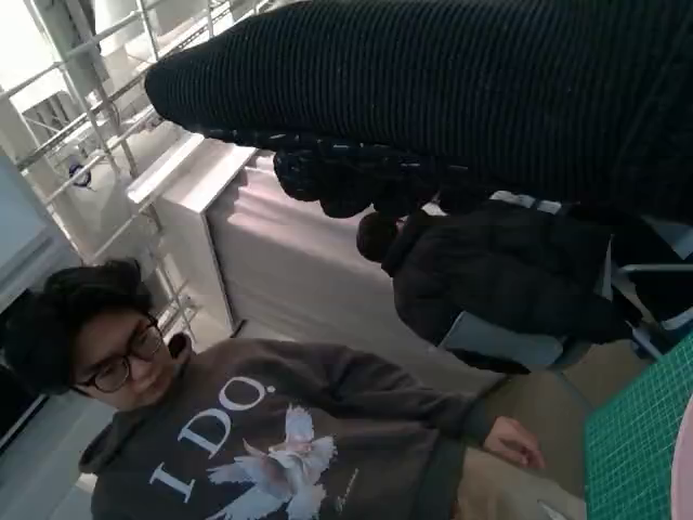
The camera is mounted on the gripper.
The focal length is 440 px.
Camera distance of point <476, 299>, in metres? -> roughly 1.31 m
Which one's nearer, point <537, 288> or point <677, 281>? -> point <537, 288>
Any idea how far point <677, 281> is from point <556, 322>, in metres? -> roughly 0.65 m
